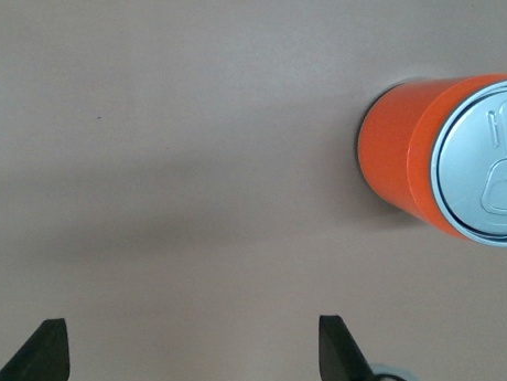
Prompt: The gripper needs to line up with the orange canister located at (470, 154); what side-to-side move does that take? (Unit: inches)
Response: Right: 10.0 in.

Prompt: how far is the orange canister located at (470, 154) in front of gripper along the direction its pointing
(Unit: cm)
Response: 25.2 cm.

